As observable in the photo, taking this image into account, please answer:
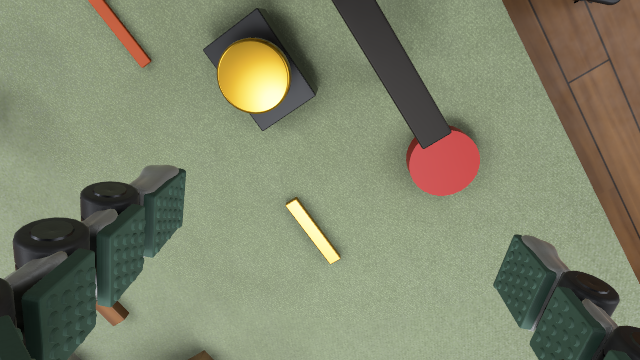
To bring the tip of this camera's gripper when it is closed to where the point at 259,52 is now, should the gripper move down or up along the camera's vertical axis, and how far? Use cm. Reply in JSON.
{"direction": "up", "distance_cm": 16.7}

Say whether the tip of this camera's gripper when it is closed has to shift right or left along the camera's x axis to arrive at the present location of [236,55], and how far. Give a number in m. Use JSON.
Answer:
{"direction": "left", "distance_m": 0.107}

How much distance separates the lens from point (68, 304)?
0.09 meters

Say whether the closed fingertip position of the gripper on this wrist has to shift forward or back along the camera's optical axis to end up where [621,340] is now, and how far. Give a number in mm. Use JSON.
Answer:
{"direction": "back", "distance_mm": 51}

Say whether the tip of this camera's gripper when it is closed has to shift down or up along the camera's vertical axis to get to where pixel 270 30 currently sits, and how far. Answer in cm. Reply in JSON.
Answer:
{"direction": "up", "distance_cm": 20.5}

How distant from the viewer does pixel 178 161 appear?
647 millimetres

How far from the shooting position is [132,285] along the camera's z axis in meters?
0.74

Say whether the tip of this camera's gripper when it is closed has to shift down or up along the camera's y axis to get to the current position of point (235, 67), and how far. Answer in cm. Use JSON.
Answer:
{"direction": "up", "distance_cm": 15.1}

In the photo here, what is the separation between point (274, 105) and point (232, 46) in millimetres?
83

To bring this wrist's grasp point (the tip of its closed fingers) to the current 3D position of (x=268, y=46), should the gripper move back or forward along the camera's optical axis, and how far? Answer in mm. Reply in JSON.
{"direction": "forward", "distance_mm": 332}

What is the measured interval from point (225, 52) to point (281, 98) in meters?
0.08

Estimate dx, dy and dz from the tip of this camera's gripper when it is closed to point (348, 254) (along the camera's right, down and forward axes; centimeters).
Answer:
(3.9, 10.8, 54.4)

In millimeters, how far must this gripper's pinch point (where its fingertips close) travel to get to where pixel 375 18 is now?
244

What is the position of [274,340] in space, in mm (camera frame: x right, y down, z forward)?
(-85, 299, 768)

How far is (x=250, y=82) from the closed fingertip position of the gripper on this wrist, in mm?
385

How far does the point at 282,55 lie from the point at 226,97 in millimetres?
86

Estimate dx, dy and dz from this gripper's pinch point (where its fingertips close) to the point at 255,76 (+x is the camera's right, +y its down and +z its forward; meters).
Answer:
(-0.086, -0.141, 0.346)

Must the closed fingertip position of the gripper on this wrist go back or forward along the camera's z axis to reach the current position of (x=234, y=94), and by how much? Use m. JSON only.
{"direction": "forward", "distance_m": 0.355}

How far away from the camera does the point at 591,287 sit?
11.7cm

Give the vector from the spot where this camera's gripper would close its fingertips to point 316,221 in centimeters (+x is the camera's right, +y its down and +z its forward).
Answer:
(-1.5, 5.0, 52.5)
